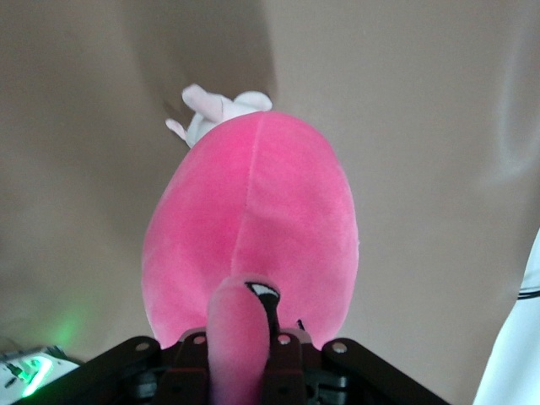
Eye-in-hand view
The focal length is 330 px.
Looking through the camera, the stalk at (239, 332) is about 0.108 m away.
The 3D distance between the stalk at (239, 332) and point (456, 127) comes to 0.482 m.
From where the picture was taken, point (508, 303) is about 0.680 m away.
